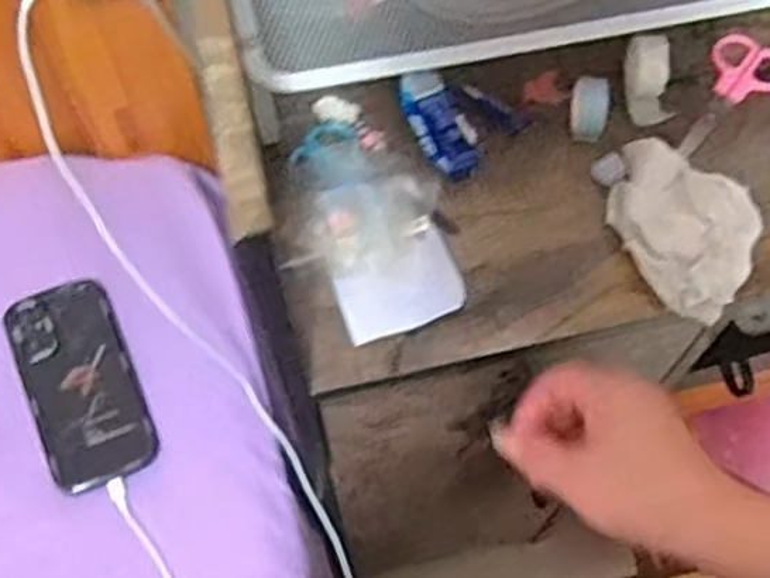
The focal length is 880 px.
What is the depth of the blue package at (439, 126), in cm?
56.3
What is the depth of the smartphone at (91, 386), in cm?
69.9
